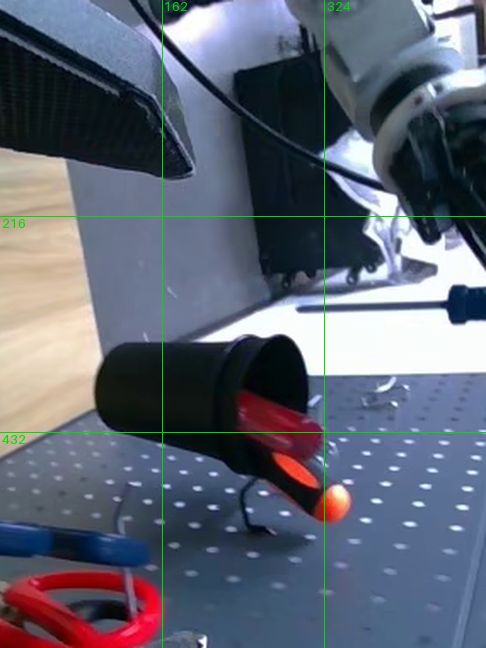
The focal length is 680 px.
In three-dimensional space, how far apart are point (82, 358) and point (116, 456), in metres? around 0.159 meters
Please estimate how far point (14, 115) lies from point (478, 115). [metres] around 0.276 meters
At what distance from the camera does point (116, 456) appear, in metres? around 0.528 meters
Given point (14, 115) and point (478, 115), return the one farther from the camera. point (478, 115)
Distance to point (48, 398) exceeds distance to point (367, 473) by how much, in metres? around 0.193 meters
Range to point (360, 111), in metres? around 0.356 meters
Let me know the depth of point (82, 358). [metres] around 0.658 meters
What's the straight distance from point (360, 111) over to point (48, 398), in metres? around 0.393 meters
